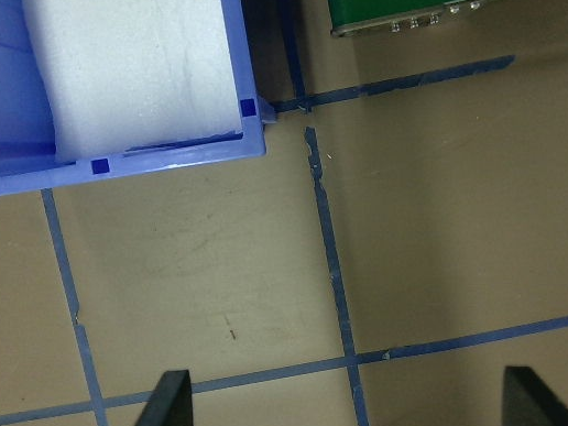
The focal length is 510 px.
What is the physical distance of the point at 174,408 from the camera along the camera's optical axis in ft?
0.428

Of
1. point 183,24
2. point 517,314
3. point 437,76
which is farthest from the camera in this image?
point 517,314

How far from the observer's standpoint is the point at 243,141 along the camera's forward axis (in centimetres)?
30.6

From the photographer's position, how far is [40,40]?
0.410 m

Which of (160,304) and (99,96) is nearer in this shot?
(99,96)

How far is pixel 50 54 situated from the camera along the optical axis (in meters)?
0.411

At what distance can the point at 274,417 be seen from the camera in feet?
1.585

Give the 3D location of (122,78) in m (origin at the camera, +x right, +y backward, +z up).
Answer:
(-0.129, -0.412, 0.108)

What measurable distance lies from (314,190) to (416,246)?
104 mm

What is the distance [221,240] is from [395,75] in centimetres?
21.0

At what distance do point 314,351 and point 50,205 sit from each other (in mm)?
272

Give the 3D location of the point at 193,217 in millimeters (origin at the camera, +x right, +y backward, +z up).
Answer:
(-81, -458, -4)

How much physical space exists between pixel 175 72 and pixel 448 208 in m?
0.259

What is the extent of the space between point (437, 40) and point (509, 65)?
6.5 cm

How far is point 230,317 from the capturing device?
1.545 feet

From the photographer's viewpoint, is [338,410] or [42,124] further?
[338,410]

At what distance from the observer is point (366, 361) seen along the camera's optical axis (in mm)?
471

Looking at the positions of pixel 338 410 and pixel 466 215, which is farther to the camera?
pixel 338 410

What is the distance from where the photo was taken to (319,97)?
1.433 ft

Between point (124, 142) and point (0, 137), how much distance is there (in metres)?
0.089

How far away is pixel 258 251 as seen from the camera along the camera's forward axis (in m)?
0.460

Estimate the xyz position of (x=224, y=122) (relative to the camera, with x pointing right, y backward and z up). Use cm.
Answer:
(-4.8, -41.3, 7.3)

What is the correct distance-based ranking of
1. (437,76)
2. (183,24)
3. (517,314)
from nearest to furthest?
(183,24), (437,76), (517,314)
